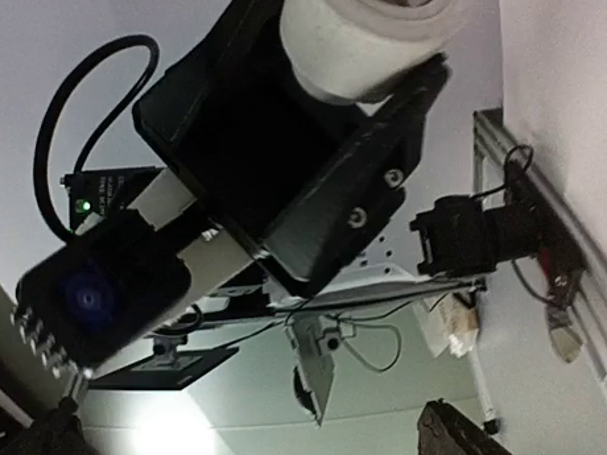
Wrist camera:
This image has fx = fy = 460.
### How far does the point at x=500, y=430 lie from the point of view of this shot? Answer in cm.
It's 73.1 centimetres away.

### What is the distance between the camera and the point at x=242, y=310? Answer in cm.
That's 54.6 centimetres.

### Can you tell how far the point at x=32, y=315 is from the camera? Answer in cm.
I'd say 10.8 centimetres.

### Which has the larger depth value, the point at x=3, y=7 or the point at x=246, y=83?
The point at x=3, y=7.

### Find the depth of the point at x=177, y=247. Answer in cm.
Around 15.3 centimetres.

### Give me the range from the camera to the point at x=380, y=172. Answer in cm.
The point at x=380, y=172 sits about 15.1 centimetres away.

